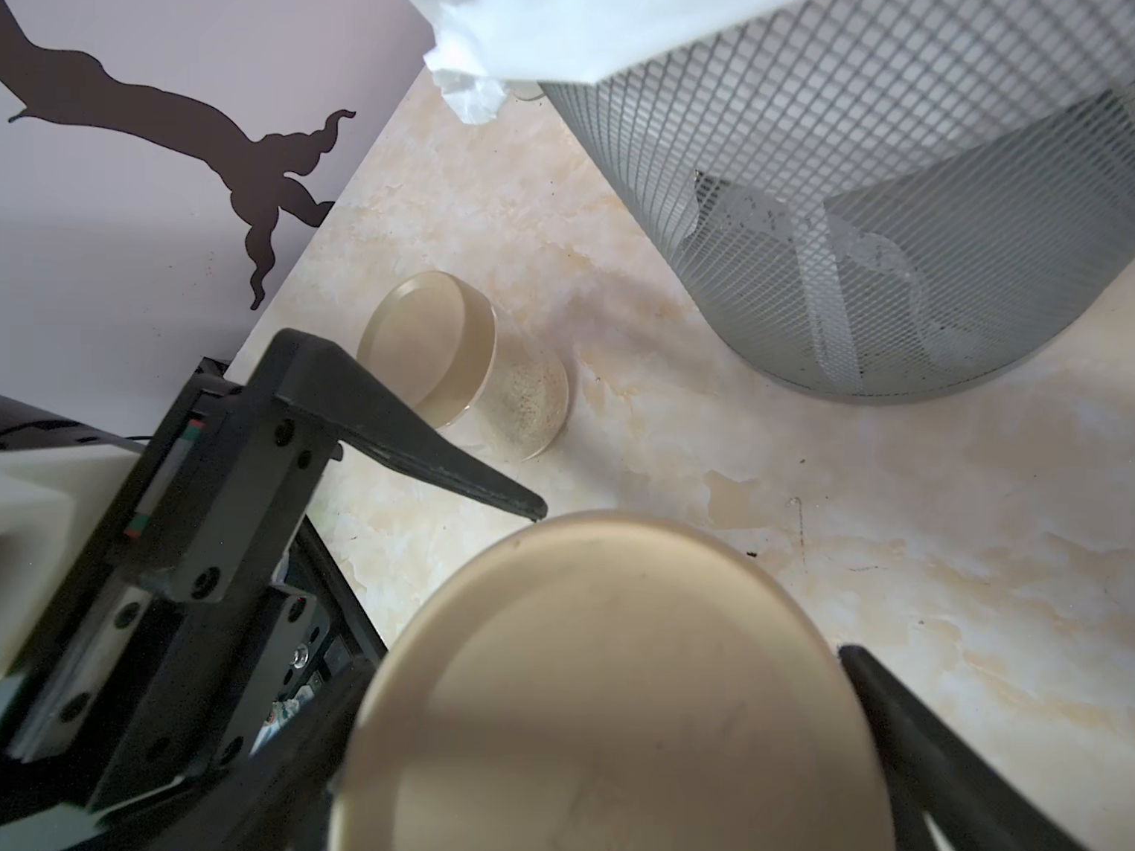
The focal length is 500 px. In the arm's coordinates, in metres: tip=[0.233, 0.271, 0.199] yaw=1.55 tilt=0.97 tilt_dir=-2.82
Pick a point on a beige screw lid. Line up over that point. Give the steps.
Beige screw lid: at (611, 704)
Where the gripper would land: (614, 682)
Error right in the picture ≈ 0.005 m
Error up in the picture ≈ -0.003 m
Picture right, in the arm's axes = (cos(yaw), sin(yaw)) = (cos(1.55), sin(1.55)) = (0.021, 1.000)
Picture up, in the arm's axes = (-sin(yaw), cos(yaw)) = (-1.000, 0.021)
Move = error right · picture right + error up · picture up = 0.005 · (0.021, 1.000) + (-0.003) · (-1.000, 0.021) = (0.003, 0.005) m
Goal = tip + move = (0.233, 0.271) + (0.003, 0.005) = (0.236, 0.276) m
Length of the move = √(0.003² + 0.005²) = 0.006 m
Lined up to begin with (within 0.02 m)? 0.006 < 0.02, so yes
